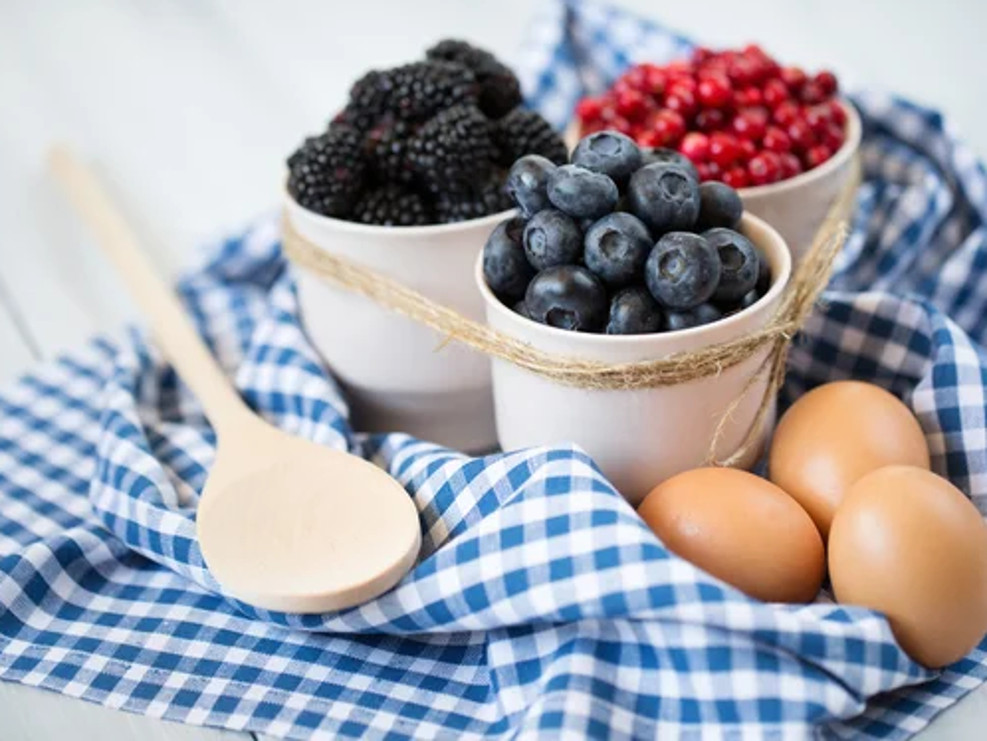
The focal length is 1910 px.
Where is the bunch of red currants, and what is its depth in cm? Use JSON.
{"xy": [726, 113], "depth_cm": 65.9}
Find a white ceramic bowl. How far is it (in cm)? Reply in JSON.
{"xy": [647, 413], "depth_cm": 56.0}
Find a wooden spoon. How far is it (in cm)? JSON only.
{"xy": [264, 468], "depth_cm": 57.8}
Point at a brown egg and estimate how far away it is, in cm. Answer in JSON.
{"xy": [916, 561], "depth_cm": 50.6}
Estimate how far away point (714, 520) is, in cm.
52.9
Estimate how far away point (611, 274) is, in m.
0.55
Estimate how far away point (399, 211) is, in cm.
60.8
